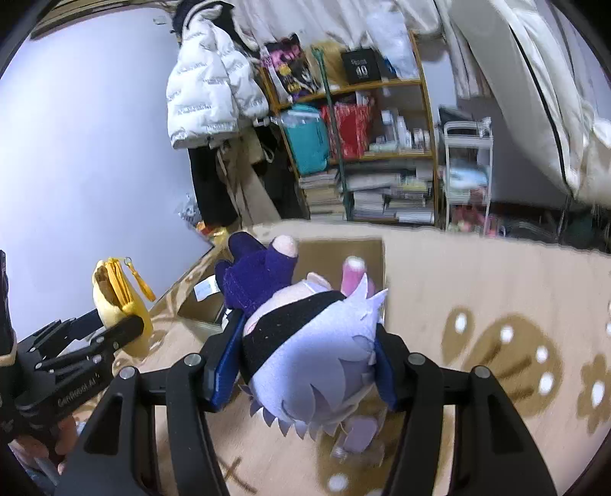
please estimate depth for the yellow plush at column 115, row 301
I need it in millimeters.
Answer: That's 140mm.
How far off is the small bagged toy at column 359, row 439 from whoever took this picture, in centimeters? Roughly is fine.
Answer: I'd say 19cm.
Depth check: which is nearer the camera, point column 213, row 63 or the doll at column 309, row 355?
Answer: The doll at column 309, row 355 is nearer.
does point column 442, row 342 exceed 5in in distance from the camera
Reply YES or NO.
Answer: YES
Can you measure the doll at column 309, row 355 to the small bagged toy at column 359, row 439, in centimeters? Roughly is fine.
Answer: I'd say 20cm.
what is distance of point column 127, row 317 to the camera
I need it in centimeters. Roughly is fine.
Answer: 14cm from the camera.
